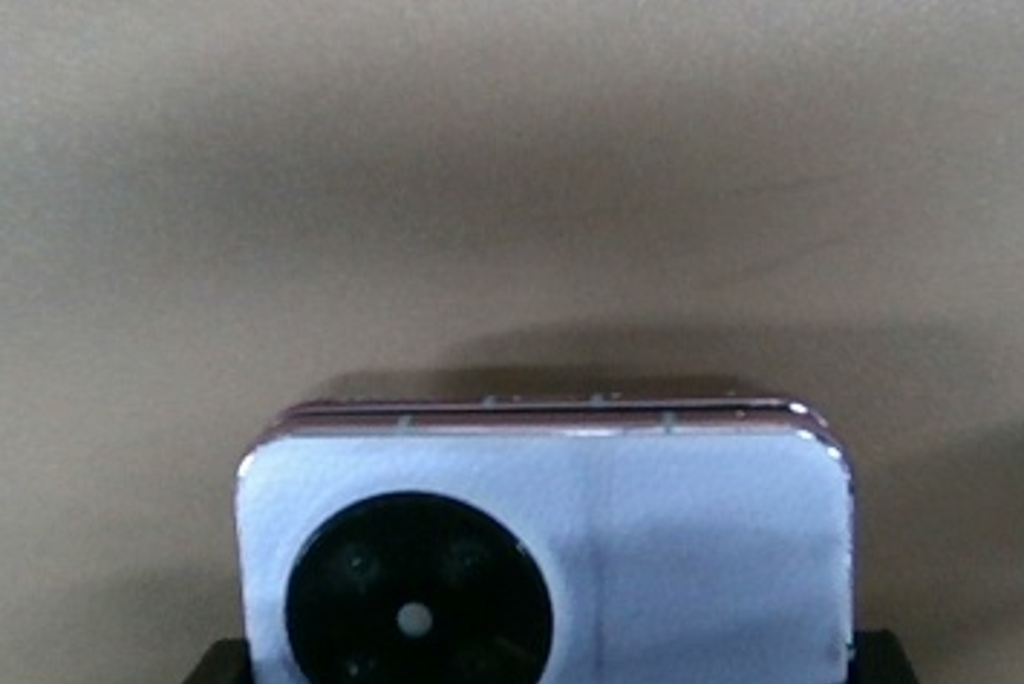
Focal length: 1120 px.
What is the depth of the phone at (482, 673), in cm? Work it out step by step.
Actual size ≈ 6.9 cm
Edge pixels: (255, 673), (846, 673)
Size in pixels = 846 − 255 = 591 px
Distance from the camera = focal length × actual size ÷ size in pixels = 1120 × 6.9 ÷ 591 = 13.1 cm
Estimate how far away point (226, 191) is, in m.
0.155
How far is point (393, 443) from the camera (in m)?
0.125
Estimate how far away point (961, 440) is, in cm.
15.8
